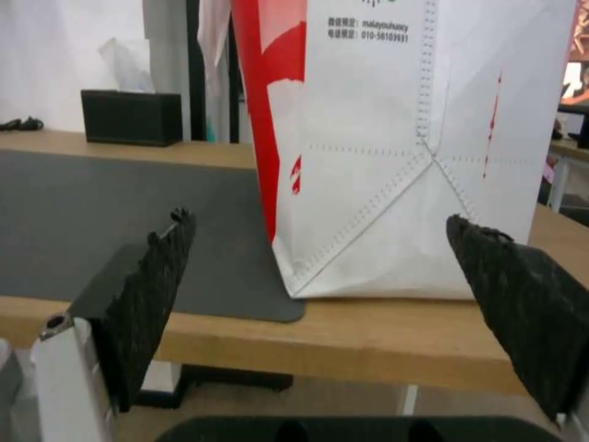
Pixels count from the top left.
Operator: In three-dimensional space, how far apart are the spot at pixel (108, 111) and the takeout bag at (399, 153)?
Robot: roughly 76.0 cm
Operator: Which has the larger distance to the camera, the spot at pixel (305, 156) or the spot at pixel (19, 134)?
Robot: the spot at pixel (19, 134)
Operator: Calculate the distance from the spot at pixel (439, 363) to the spot at pixel (181, 171).
Robot: roughly 50.0 cm
Operator: Need the closer of the takeout bag at (399, 153) and the spot at pixel (102, 175) to the camera.
Robot: the takeout bag at (399, 153)
Operator: Camera-wise, the spot at pixel (439, 363) or the spot at pixel (108, 111), which is closer?
Robot: the spot at pixel (439, 363)
Operator: How far are the spot at pixel (19, 134) and the spot at pixel (102, 175) from each other?
Robot: roughly 44.9 cm
Operator: Can you tell how far the spot at pixel (181, 171) is from the camera?
Robot: roughly 56.9 cm
